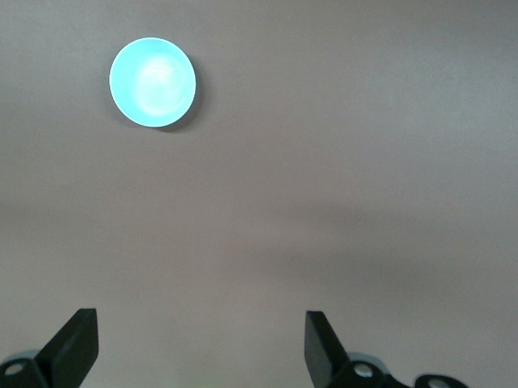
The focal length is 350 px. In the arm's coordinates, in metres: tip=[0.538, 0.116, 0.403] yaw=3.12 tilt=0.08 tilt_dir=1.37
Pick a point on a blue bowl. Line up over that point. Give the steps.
Blue bowl: at (151, 81)
Going straight down, the gripper lands at: (222, 178)
Offset right in the image ≈ -0.104 m
Offset up in the image ≈ 0.148 m
Image right, in the arm's axes = (cos(yaw), sin(yaw)) = (cos(3.12), sin(3.12)) = (-1.000, 0.022)
Image up, in the arm's axes = (-sin(yaw), cos(yaw)) = (-0.022, -1.000)
Move = offset right × image right + offset up × image up = -0.104 × (-1.000, 0.022) + 0.148 × (-0.022, -1.000) = (0.101, -0.150) m
New position = tip + move = (0.538, 0.116) + (0.101, -0.150) = (0.639, -0.034) m
Distance to move = √(0.101² + (-0.150)²) = 0.181 m
Already lined up (within 0.02 m)? 0.181 ≥ 0.02, so no
